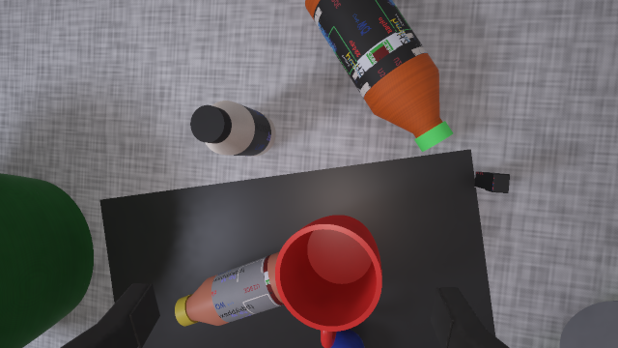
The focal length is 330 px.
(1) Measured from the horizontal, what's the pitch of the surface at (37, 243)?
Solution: Approx. 82 deg
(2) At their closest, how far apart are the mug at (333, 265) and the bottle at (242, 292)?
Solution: Approx. 6 millimeters
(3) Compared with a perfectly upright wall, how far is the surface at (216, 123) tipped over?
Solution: Approx. 90 deg
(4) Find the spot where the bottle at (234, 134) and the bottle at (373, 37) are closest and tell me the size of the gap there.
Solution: Approx. 92 millimeters
